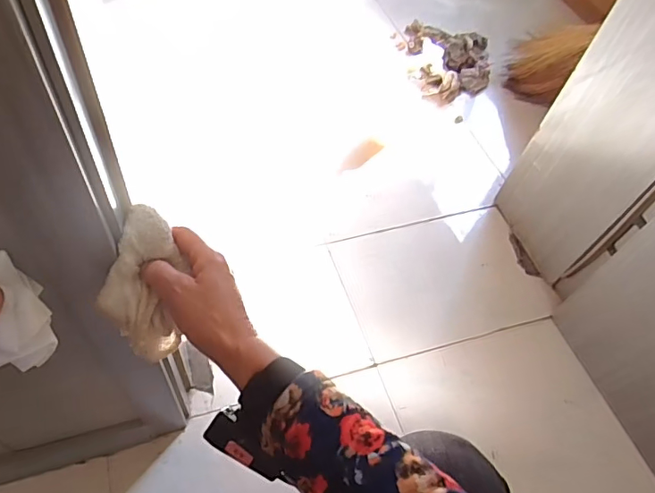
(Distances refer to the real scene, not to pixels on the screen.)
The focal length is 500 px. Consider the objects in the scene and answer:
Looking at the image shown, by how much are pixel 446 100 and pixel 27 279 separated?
125.2 centimetres

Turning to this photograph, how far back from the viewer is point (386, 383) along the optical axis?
0.957m

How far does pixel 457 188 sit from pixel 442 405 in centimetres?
52.1

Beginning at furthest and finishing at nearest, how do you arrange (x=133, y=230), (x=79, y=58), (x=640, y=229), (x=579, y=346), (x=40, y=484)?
(x=579, y=346) > (x=640, y=229) > (x=40, y=484) > (x=133, y=230) > (x=79, y=58)

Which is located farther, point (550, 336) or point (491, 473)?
point (550, 336)

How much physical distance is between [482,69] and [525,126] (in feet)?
0.692

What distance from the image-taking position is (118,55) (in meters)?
1.296

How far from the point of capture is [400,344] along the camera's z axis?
103.6 centimetres

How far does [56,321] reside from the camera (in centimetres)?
78.5

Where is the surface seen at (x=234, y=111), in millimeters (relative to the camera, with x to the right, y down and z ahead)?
(-257, -371, 1361)

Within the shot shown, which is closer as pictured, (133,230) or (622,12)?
(133,230)

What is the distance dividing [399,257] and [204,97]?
2.282ft

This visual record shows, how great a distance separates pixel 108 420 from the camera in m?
0.821

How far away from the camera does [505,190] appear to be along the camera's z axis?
3.924 ft

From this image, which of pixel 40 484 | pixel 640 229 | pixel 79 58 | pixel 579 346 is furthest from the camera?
pixel 579 346

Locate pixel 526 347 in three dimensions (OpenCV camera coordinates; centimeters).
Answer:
(40.2, 20.4, 106.0)

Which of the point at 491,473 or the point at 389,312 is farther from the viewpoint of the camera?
the point at 389,312

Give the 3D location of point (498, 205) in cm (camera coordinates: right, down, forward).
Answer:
(39.9, -9.8, 121.9)

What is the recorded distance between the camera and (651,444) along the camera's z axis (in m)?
0.939

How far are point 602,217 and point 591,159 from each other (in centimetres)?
10.7

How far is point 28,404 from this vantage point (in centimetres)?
77.9

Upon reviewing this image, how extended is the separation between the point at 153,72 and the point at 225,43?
270 millimetres

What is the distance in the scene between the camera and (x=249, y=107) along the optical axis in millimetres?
1377
